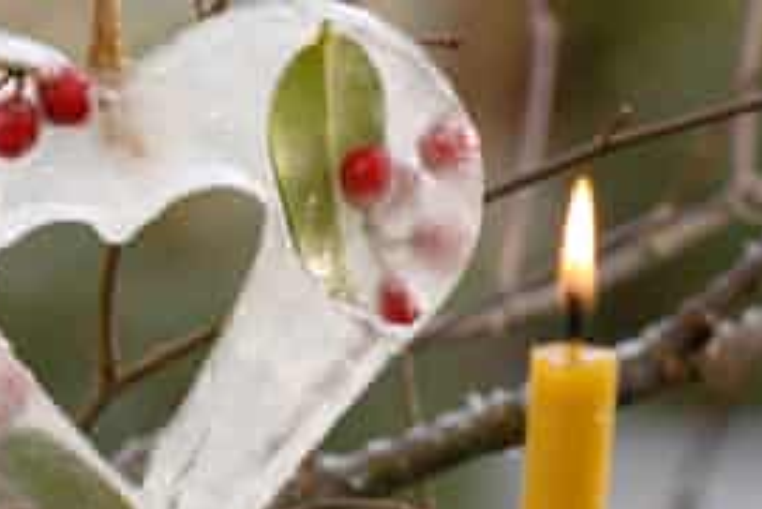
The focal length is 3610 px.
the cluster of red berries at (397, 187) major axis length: 3.1 centimeters
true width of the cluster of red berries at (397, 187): 2.0 centimeters
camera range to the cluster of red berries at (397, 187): 56.4 centimeters
